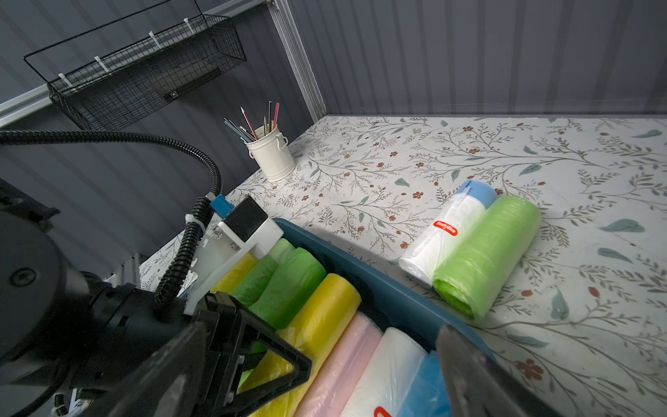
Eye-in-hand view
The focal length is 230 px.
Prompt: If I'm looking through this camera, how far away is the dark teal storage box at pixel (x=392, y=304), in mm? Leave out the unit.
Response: 236

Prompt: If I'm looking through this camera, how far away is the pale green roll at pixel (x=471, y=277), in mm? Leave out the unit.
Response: 226

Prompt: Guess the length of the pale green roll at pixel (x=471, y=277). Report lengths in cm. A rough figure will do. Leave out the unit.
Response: 14

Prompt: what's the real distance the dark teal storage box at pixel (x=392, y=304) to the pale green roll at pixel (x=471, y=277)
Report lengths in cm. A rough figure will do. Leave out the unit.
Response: 8

